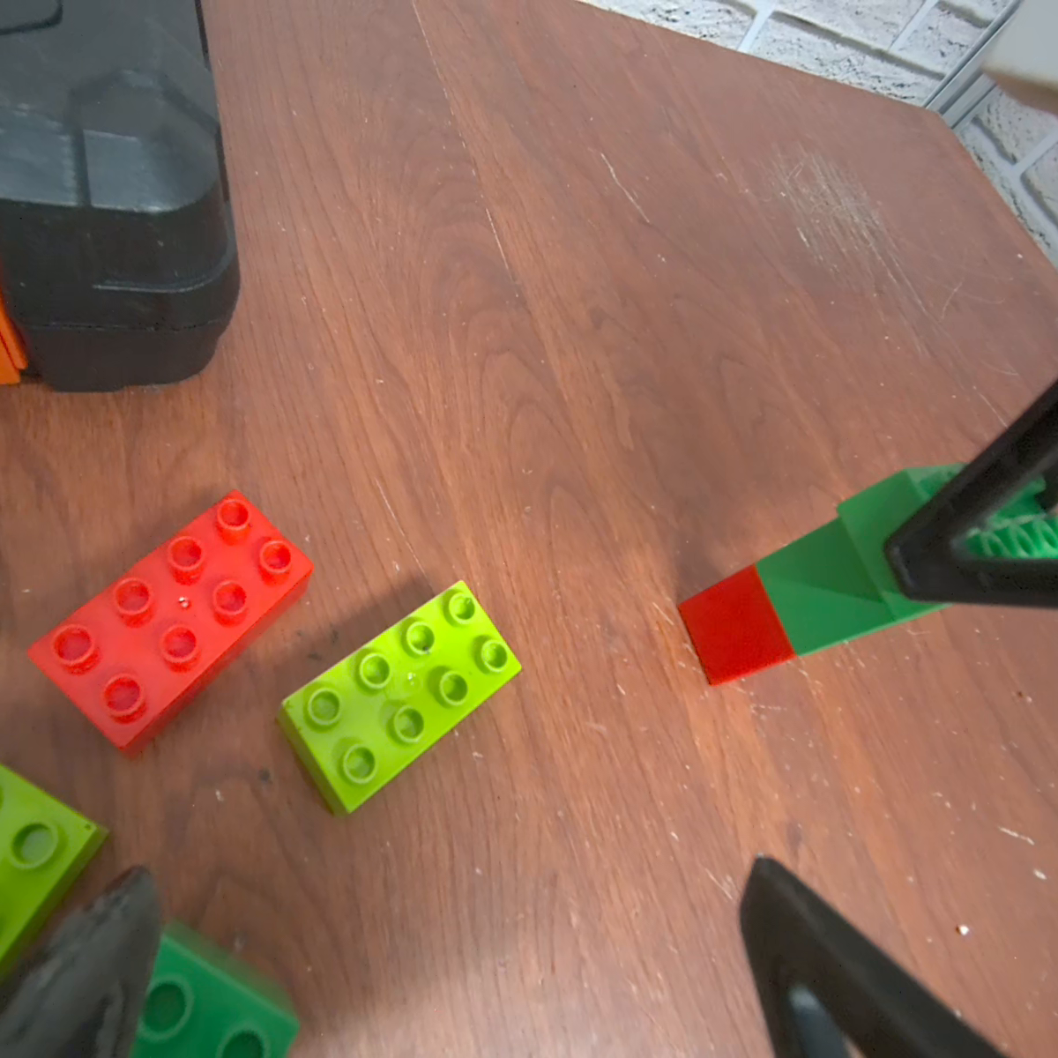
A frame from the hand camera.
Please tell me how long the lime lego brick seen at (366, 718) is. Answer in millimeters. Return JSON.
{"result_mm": 64}
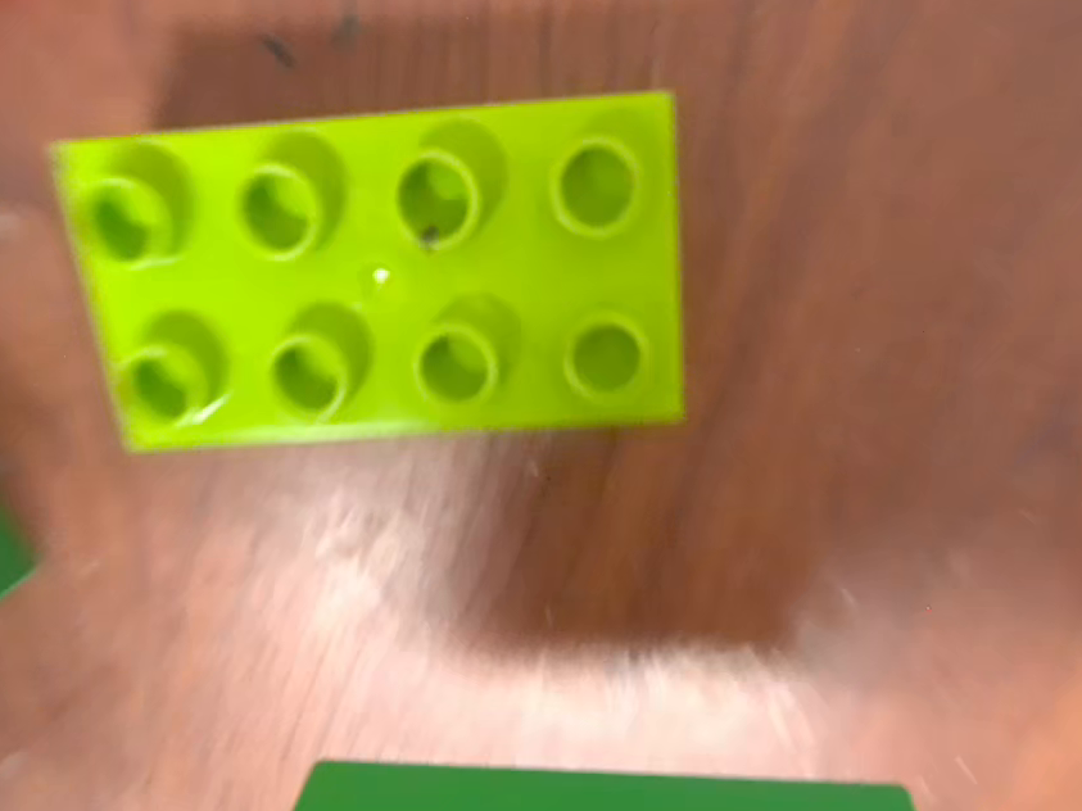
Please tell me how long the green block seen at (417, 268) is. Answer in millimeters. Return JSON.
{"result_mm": 63}
